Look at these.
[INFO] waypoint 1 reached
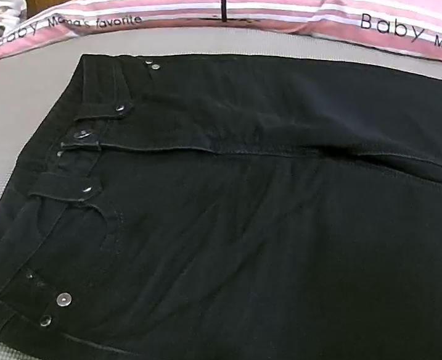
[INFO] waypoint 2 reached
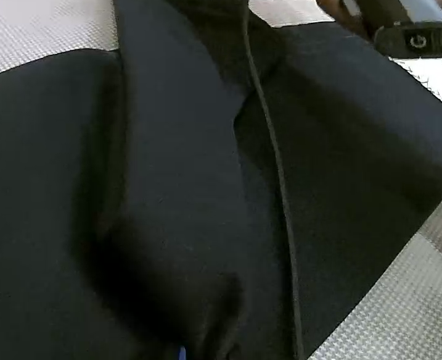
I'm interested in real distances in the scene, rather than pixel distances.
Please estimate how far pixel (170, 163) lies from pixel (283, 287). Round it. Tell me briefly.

approx 7 cm

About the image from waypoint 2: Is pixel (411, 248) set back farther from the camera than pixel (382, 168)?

no

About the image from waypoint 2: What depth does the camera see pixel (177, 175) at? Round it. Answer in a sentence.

The depth is 15 cm.

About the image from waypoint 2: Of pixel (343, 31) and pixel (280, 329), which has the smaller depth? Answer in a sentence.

Pixel (280, 329) is closest.

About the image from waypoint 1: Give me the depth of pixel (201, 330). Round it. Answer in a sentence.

That's 20 cm.

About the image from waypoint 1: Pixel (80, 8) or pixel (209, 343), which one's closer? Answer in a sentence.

Pixel (209, 343) is in front.

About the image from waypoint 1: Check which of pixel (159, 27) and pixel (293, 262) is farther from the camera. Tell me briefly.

pixel (159, 27)

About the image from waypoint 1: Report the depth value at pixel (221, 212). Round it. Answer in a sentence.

That's 27 cm.

